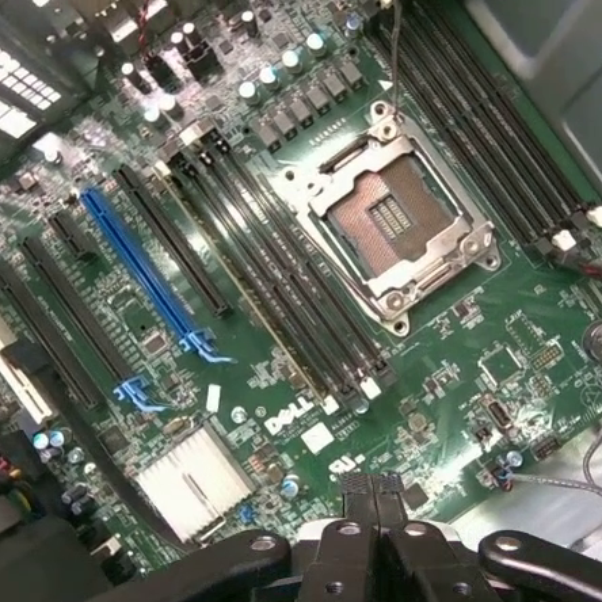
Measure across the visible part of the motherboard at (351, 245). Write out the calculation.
Real size ≈ 30.9 cm
Edge pixels: (50, 467), (535, 111)
Size in pixels = √((535 − 50)² + (467 − 111)²) = 602 px
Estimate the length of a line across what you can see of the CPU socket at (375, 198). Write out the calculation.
Real size ≈ 8.3 cm
Edge pixels: (341, 151), (440, 285)
Size in pixels = √((440 − 341)² + (285 − 151)²) = 167 px
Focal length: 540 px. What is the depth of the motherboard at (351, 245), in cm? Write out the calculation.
Distance from the camera = focal length × real size ÷ size in pixels = 540 × 30.9 ÷ 602 = 27.7 cm
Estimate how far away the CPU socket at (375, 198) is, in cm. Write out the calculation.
Distance from the camera = focal length × real size ÷ size in pixels = 540 × 8.3 ÷ 167 = 26.8 cm
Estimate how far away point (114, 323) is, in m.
0.276
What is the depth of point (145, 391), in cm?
27.6
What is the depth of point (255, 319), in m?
0.271
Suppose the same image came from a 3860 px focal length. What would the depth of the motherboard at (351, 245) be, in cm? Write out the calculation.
Distance from the camera = focal length × real size ÷ size in pixels = 3860 × 30.9 ÷ 602 = 198.1 cm
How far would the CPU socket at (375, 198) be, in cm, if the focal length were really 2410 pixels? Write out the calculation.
Distance from the camera = focal length × real size ÷ size in pixels = 2410 × 8.3 ÷ 167 = 119.8 cm
